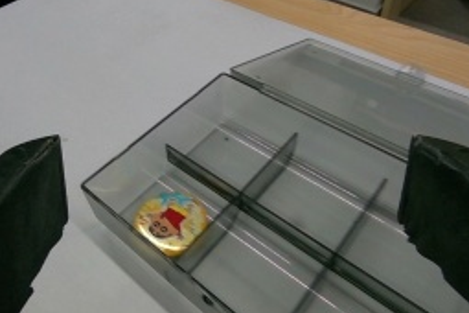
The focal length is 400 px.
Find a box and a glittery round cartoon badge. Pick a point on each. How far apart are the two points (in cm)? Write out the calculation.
Box: at (302, 269), depth ~ 21.5 cm
Glittery round cartoon badge: at (170, 221), depth ~ 23.7 cm
Difference across the image ~ 7.6 cm
Depth difference = 23.7 - 21.5 = 2.2 cm
Distance = sqrt(difference across the image**2 + depth difference**2) = sqrt(7.6**2 + 2.2**2) = 7.9 cm
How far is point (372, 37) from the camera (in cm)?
39.9
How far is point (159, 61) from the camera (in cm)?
36.5
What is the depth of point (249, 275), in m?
0.215
